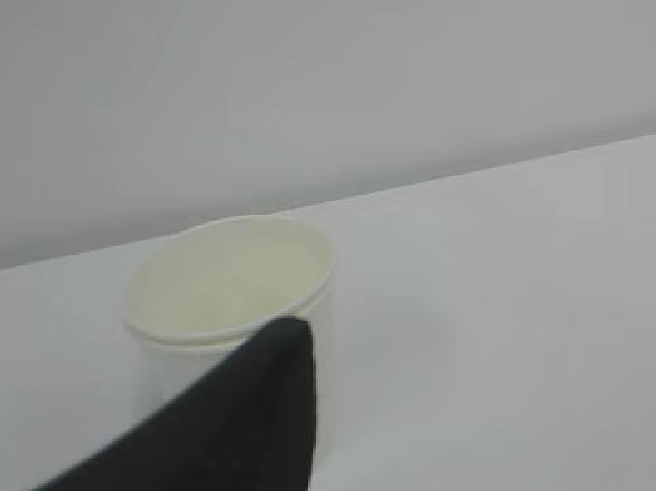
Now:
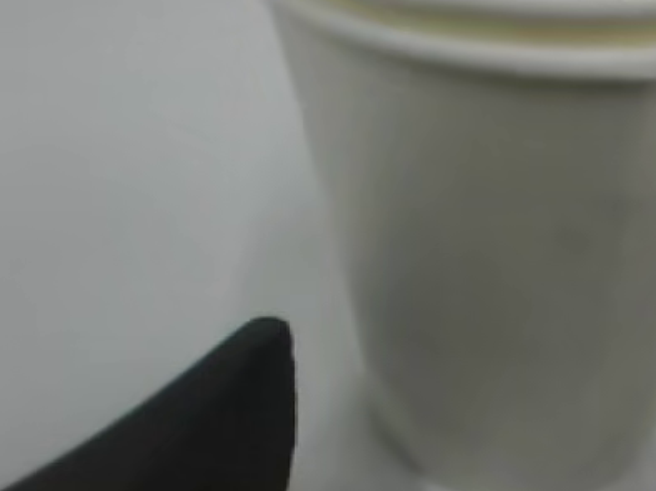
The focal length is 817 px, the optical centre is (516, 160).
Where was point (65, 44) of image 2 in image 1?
[2, 312]
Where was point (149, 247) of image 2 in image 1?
[85, 421]
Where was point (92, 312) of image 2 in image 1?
[66, 457]
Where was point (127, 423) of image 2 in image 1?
on the gripper
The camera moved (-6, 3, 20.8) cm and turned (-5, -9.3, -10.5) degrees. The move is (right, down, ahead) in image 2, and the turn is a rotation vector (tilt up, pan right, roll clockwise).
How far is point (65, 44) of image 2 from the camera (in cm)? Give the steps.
Same point in image 1: (2, 312)
Lens distortion: too large to triangulate
Depth by eye ≈ 23.9 cm
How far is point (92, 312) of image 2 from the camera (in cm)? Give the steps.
Same point in image 1: (66, 457)
Lens distortion: small
Corrected for the turn = (66, 457) rotated by (5, 9.3, 10.5) degrees = (198, 294)
Shift in x = 198 − 92 = 106 px
Pixels from centre = 198 − 516 = -318 px
Depth = (focal length × move right − pixels from centre × move ahead) / shift = (817 × (-6) − (-318) × 20.8) / 106 = (-4902 − (-6614.4)) / 106 = 1712.4 / 106 = 16.2 cm
